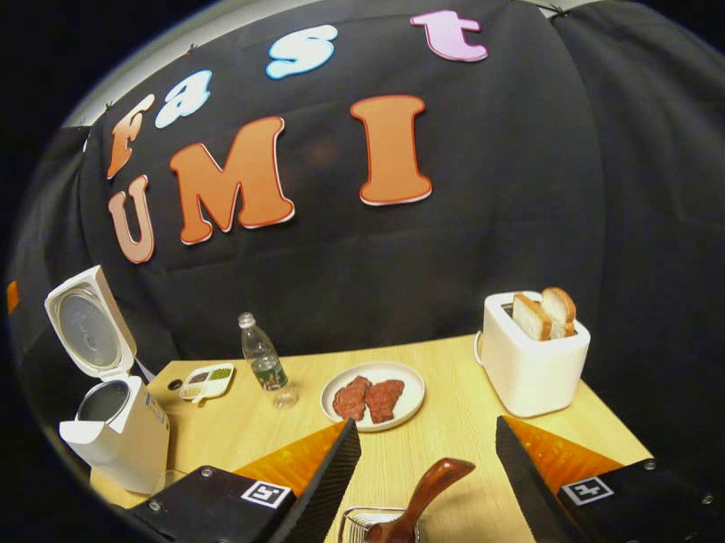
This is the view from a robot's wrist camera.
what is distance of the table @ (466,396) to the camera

0.433 m from the camera.

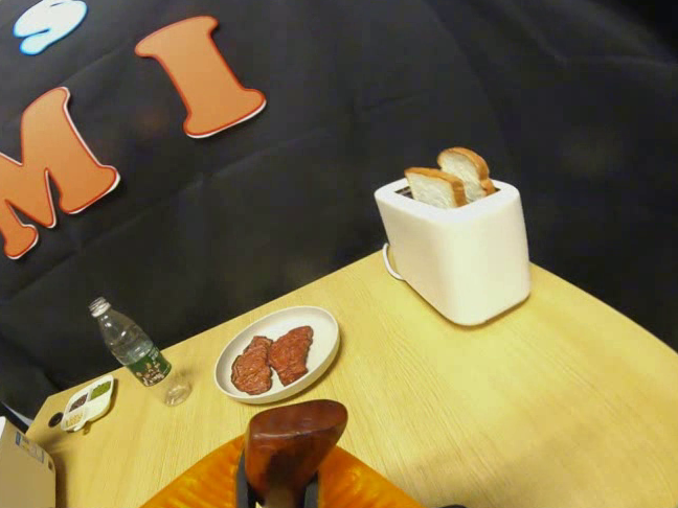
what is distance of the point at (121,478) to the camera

0.284 m from the camera.

